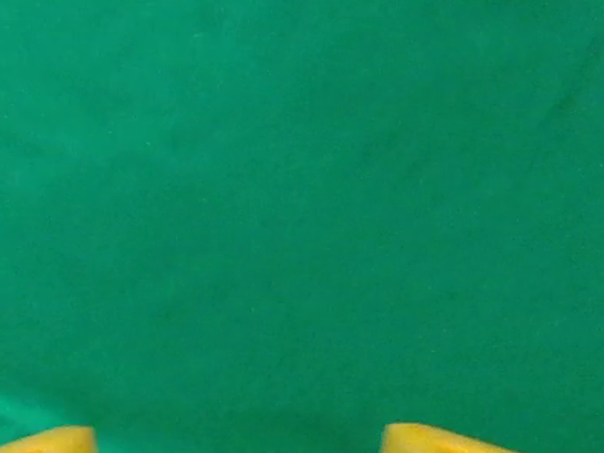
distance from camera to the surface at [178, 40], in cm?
roughly 26.8 cm

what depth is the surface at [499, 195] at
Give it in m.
roughly 0.225 m

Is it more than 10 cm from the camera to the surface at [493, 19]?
yes

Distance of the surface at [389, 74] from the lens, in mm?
roughly 243 mm

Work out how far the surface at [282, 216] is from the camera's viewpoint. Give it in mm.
roughly 242 mm

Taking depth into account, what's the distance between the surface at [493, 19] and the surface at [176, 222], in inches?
roughly 5.8 in

